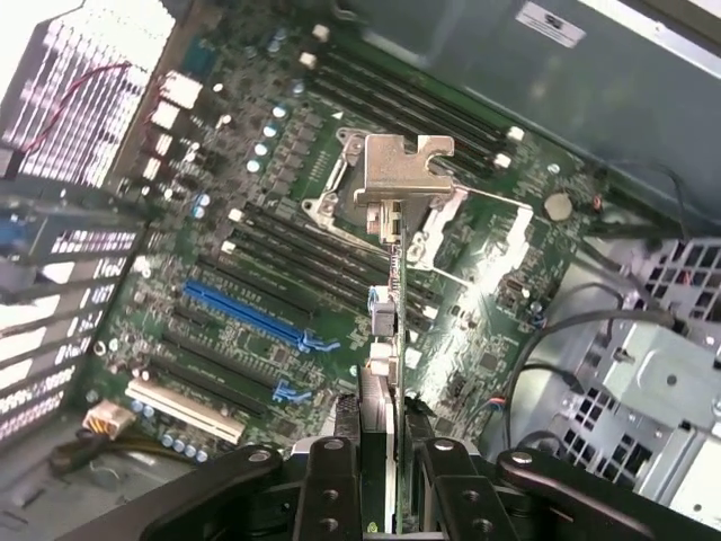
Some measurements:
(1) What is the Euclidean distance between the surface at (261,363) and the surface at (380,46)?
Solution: 0.238 metres
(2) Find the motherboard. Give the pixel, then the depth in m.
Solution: (483,361), 0.324 metres
